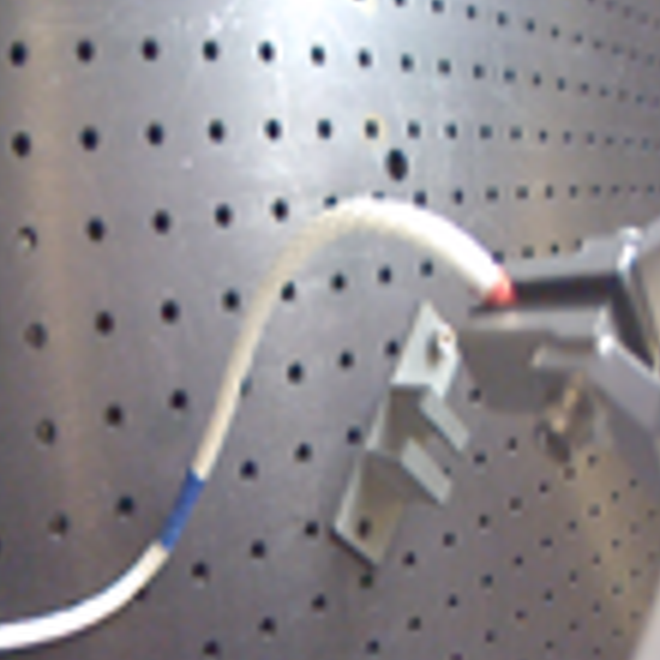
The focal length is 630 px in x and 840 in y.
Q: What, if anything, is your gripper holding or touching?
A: The gripper appears to be holding the red-tipped end of a white cable.
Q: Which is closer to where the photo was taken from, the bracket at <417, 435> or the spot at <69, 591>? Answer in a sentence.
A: The spot at <69, 591> is nearer.
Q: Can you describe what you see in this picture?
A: A white cable with a blue band curves in front of a metal panel full of holes, with its red-marked end at a grey gripper and a bent metal bracket mounted nearby.
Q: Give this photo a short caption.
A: White cable against a perforated metal panel
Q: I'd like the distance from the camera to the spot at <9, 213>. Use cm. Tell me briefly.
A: Somewhere near 18.6 cm.
